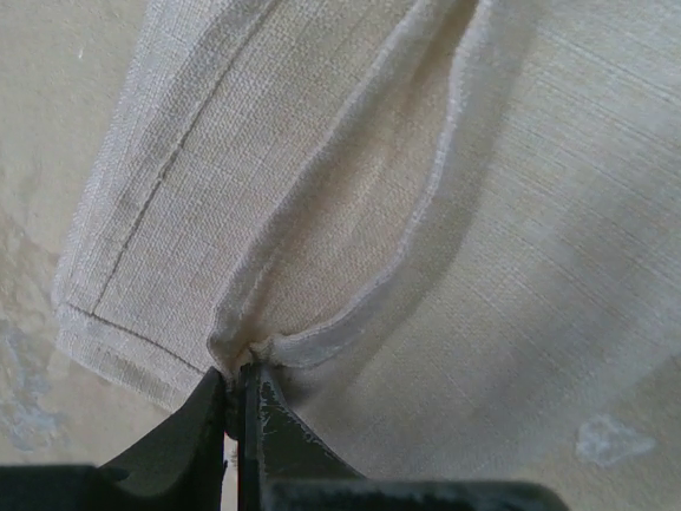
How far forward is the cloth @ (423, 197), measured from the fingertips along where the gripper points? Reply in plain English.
The gripper's remaining advance to be level with the cloth @ (423, 197) is 1.6cm.

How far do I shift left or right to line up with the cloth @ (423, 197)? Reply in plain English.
In the left-right direction, the cloth @ (423, 197) is displaced from the claw by 4.5cm right.

